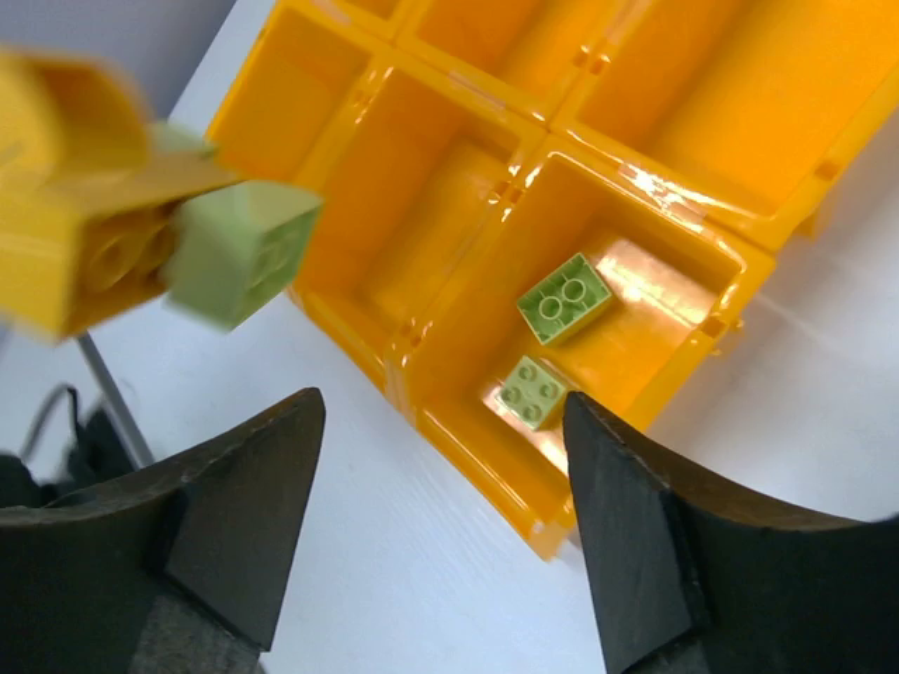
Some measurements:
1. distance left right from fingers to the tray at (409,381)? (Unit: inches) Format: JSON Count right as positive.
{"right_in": -0.9}
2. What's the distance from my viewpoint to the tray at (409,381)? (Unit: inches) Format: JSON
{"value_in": 11.6}
